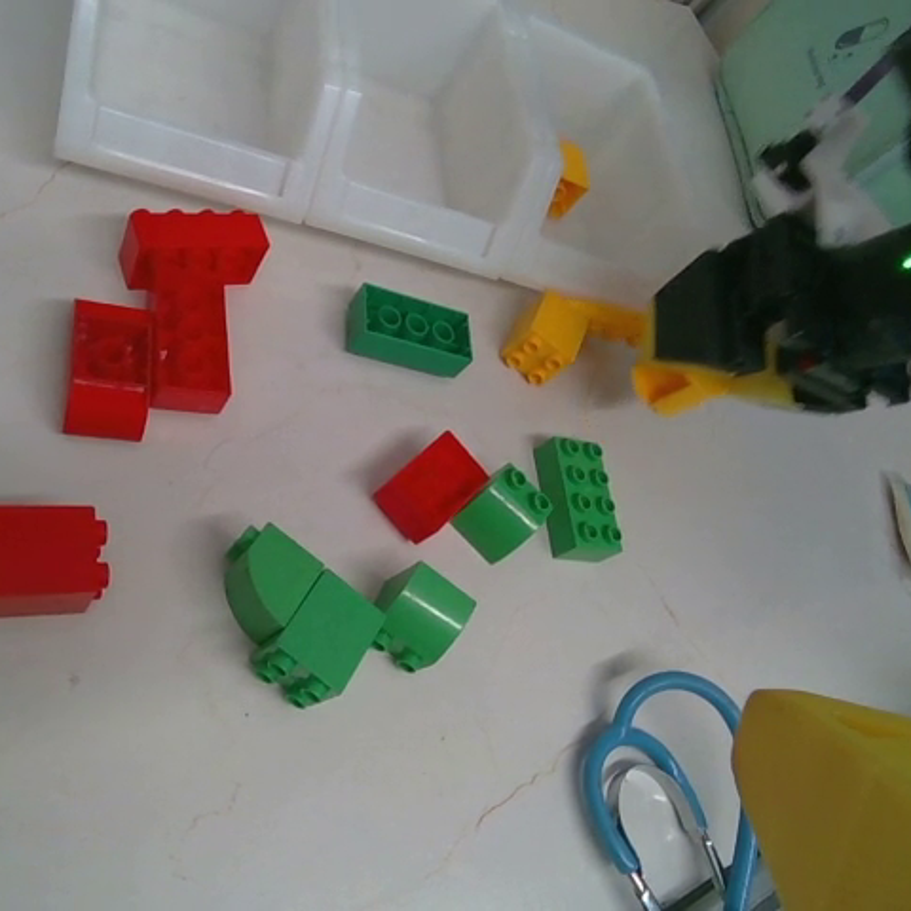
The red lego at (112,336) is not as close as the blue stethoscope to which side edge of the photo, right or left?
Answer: right
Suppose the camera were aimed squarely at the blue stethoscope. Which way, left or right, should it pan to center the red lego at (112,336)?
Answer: left
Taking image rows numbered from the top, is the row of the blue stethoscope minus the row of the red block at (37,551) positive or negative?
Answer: positive
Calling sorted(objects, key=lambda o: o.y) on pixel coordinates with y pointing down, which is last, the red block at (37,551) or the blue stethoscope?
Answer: the blue stethoscope
